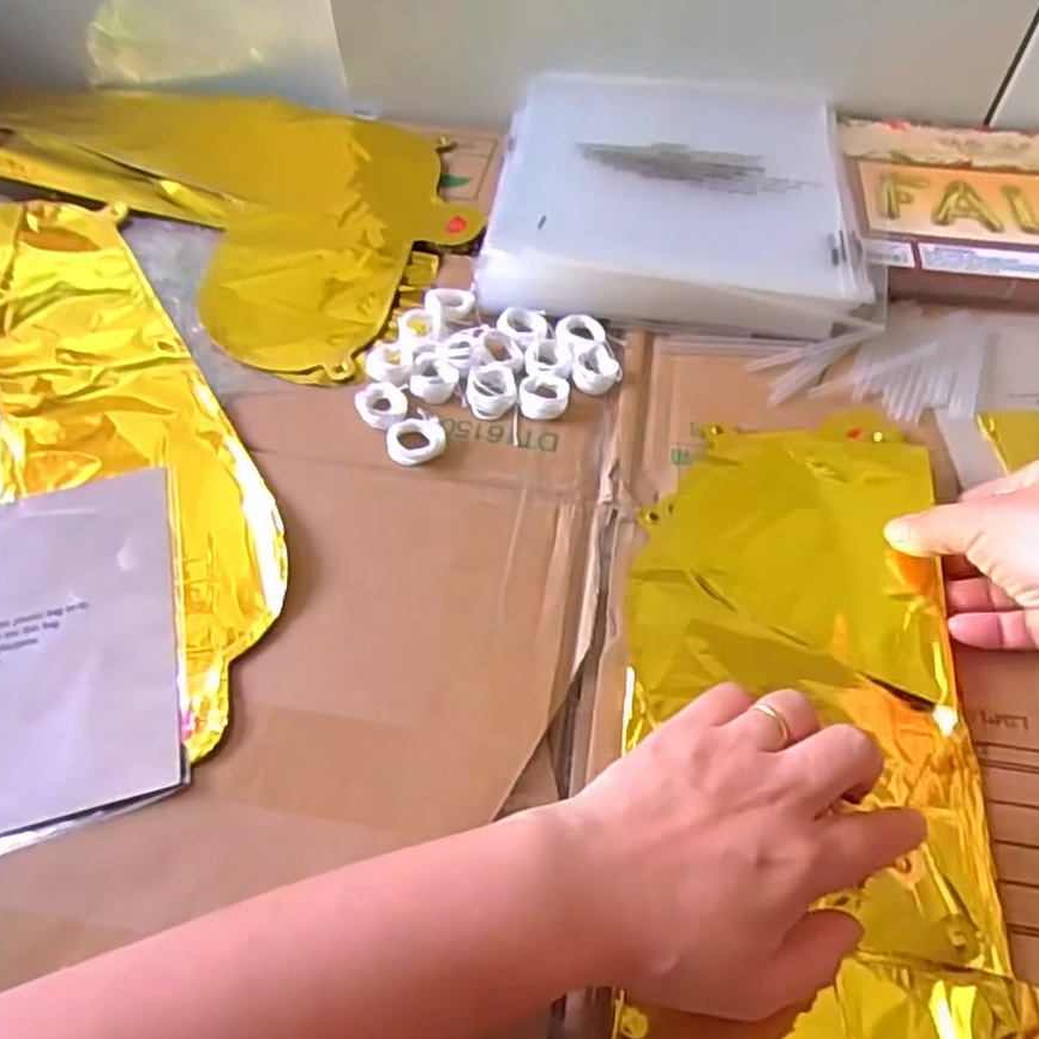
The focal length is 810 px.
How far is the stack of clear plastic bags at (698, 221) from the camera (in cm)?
51.1
